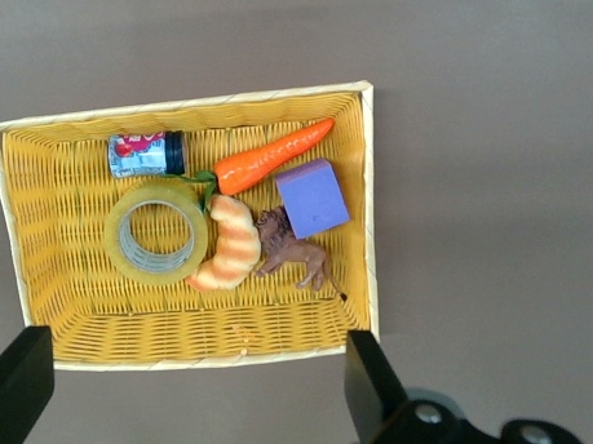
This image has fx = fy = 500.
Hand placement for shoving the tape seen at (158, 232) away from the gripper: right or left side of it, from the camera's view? right
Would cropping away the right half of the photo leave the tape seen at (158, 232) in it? yes
